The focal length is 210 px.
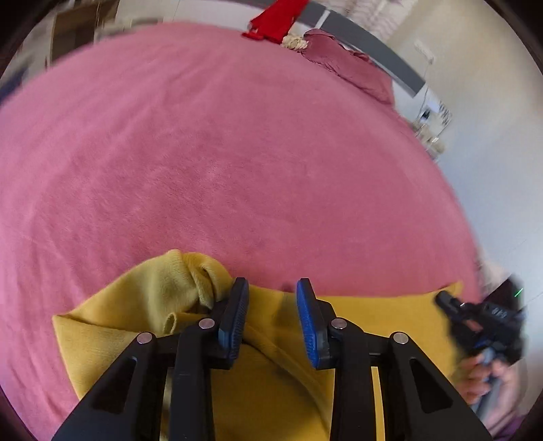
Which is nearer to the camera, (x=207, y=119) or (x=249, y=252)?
(x=249, y=252)

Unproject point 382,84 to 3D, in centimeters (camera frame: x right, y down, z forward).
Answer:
(70.7, -93.7, 95.5)

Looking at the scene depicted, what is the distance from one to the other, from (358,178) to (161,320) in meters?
0.277

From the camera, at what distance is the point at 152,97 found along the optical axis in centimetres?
18.7

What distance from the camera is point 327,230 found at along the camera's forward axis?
19.0cm

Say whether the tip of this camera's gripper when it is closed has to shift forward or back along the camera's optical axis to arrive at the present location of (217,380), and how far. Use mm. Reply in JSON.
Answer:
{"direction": "back", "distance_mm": 42}

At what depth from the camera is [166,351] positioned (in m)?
0.063

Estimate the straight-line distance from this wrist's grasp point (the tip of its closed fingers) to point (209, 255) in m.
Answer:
0.045

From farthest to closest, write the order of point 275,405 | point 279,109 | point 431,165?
point 431,165, point 279,109, point 275,405

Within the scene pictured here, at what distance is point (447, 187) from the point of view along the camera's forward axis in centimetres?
64.9

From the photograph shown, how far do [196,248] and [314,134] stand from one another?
0.795 feet

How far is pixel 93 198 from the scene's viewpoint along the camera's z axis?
11.1 cm

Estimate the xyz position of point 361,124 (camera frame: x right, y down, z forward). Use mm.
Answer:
(223, -262, 436)

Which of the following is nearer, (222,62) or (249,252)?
(249,252)

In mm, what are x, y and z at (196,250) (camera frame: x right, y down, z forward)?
(-50, 13, 131)

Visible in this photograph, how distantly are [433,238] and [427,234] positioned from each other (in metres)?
0.025

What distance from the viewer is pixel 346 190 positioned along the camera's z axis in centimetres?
23.8

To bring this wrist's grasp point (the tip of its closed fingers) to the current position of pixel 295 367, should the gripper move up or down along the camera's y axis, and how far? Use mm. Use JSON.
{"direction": "down", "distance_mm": 46}

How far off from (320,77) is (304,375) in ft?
2.627

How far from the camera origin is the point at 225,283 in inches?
4.16

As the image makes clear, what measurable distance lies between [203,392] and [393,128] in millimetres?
882

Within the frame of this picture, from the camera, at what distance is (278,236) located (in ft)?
0.538

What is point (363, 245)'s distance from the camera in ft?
0.662

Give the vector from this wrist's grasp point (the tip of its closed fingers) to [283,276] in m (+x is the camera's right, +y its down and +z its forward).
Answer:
(0.008, -0.002, 0.017)

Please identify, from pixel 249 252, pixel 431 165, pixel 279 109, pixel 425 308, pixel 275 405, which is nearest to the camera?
pixel 275 405

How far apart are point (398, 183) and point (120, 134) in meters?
0.433

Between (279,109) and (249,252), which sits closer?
(249,252)
